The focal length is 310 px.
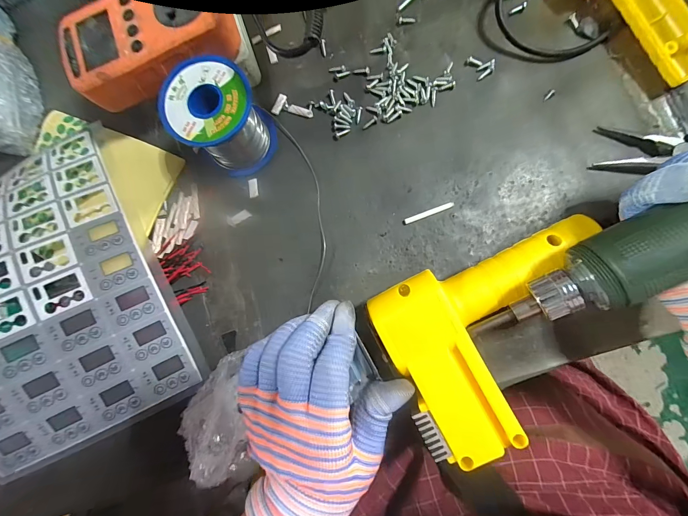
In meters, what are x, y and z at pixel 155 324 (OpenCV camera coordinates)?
(-0.156, 0.055, 0.260)

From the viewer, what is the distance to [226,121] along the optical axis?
0.218 meters

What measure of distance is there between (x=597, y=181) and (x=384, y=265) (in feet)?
0.569

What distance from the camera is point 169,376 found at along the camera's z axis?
26.2 cm

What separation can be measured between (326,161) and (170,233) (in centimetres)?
15.3

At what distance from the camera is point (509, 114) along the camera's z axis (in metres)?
0.258

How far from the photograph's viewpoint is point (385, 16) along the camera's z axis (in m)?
0.281

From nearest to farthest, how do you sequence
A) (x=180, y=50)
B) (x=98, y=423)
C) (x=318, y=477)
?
(x=318, y=477) → (x=180, y=50) → (x=98, y=423)

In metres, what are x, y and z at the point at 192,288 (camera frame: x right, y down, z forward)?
(-0.131, 0.026, 0.272)

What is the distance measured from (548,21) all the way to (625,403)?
0.361m

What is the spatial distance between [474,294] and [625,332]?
12.9 cm

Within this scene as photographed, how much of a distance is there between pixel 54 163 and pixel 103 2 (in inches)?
5.65

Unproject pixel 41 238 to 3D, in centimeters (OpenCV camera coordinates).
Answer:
(-24.9, -1.6, 25.9)

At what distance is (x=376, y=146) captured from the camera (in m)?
0.267

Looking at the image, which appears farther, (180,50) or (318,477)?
(180,50)

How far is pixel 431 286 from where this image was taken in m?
0.200

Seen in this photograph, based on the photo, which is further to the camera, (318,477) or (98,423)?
(98,423)

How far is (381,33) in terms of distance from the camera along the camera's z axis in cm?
28.0

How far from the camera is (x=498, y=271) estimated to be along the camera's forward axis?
0.658 ft

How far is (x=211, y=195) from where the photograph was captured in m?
0.279

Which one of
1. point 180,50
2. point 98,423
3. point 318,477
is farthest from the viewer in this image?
point 98,423

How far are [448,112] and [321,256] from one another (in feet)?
0.524

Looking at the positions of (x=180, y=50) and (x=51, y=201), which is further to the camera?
(x=51, y=201)
